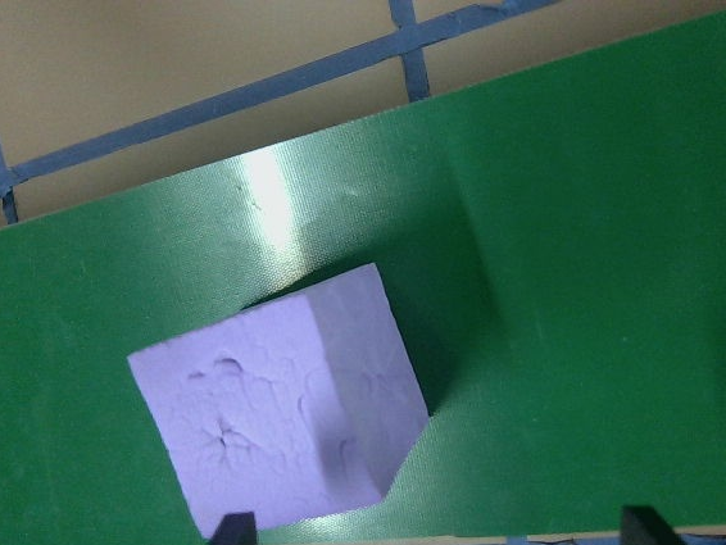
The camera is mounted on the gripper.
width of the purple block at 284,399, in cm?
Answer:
8.3cm
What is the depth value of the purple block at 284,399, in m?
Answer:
0.159m
